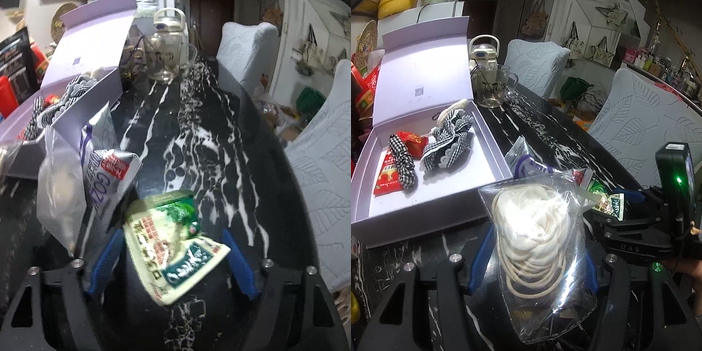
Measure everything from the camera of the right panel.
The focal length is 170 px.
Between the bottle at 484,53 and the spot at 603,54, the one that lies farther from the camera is the spot at 603,54.
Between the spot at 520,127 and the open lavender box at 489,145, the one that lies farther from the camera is the spot at 520,127.
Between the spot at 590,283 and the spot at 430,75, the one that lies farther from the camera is the spot at 430,75.
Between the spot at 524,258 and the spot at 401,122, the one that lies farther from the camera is the spot at 401,122.
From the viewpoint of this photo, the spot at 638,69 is 1071 mm away.
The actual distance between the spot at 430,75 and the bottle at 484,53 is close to 196 mm.
